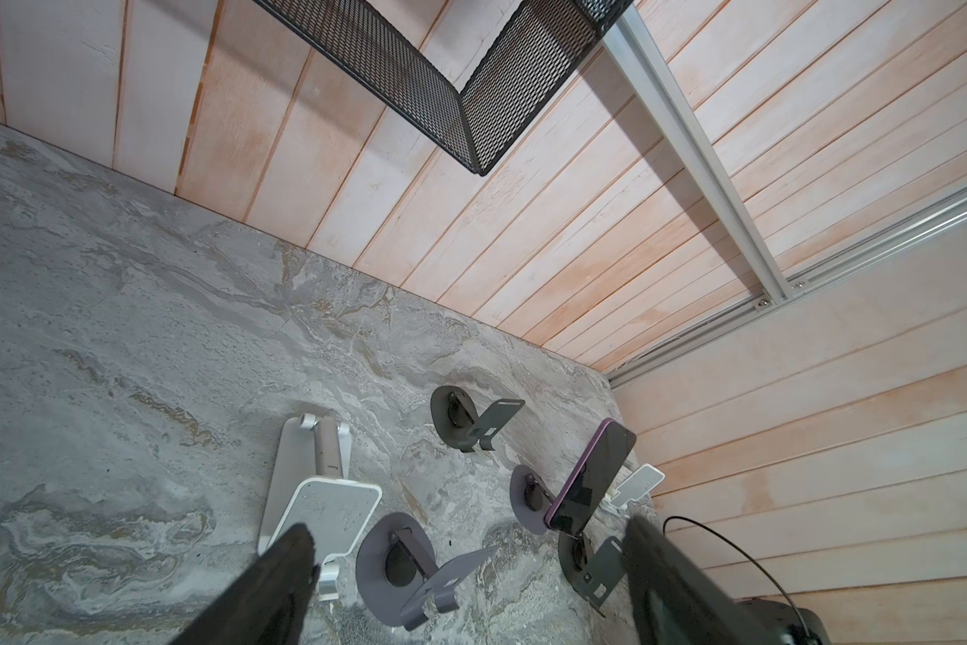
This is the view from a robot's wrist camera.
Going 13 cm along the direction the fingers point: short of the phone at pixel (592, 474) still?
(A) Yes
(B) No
(A)
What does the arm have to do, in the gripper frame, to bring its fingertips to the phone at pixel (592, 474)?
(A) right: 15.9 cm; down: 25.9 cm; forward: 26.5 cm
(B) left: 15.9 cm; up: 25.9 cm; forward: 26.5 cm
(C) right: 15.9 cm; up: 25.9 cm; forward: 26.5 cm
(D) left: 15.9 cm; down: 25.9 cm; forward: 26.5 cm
(A)
